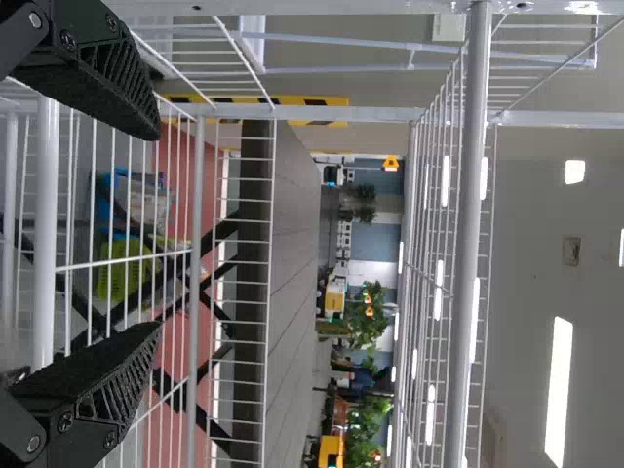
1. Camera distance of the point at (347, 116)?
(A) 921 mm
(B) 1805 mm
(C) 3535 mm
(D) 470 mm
(D) 470 mm
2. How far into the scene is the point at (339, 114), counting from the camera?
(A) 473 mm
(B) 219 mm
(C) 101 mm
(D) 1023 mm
(A) 473 mm
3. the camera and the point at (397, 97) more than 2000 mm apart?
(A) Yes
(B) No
(B) No
